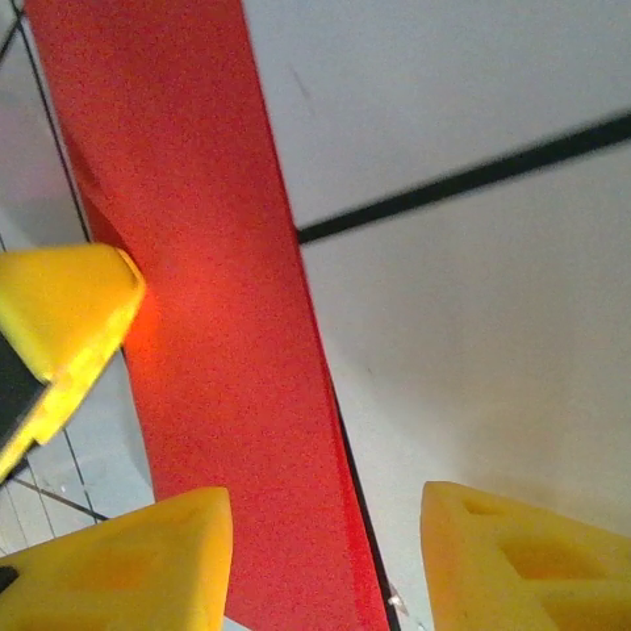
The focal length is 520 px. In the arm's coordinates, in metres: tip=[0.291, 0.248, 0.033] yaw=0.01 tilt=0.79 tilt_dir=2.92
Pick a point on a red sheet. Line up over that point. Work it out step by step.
Red sheet: at (157, 88)
Where the gripper would land: (397, 462)
Offset right in the image: about -0.073 m
Offset up in the image: about 0.080 m
Image right, in the arm's axes = (cos(yaw), sin(yaw)) = (cos(0.01), sin(0.01)) = (1.000, 0.010)
Image up, in the arm's axes = (-sin(yaw), cos(yaw)) = (-0.010, 1.000)
Move = offset right * image right + offset up * image up = -0.073 * (1.000, 0.010) + 0.080 * (-0.010, 1.000) = (-0.074, 0.079) m
Target = tip + move = (0.291, 0.248) + (-0.074, 0.079) = (0.217, 0.327) m
Distance to move = sqrt((-0.074)^2 + 0.079^2) = 0.108 m
Already lined up (within 0.02 m)? 0.108 >= 0.02, so no
